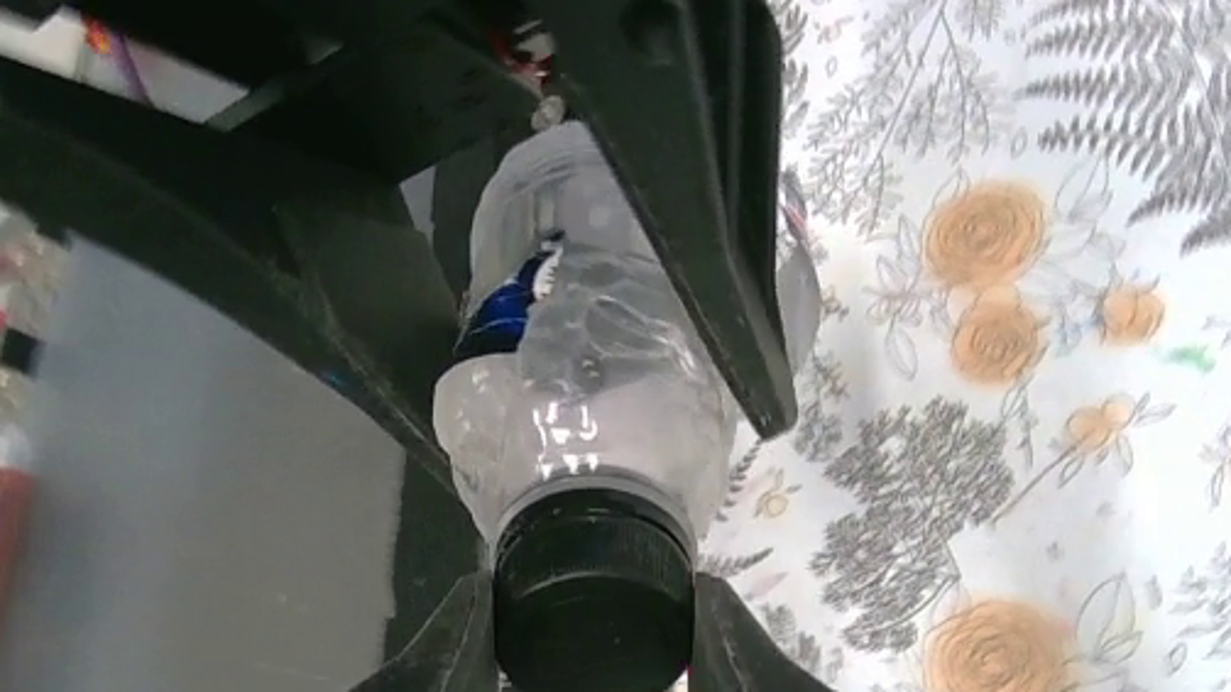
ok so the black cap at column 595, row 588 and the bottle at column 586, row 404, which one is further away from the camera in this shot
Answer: The bottle
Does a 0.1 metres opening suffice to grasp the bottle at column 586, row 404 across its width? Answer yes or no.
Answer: Yes
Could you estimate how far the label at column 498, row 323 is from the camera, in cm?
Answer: 16 centimetres
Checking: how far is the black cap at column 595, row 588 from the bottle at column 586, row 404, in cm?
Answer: 3 centimetres
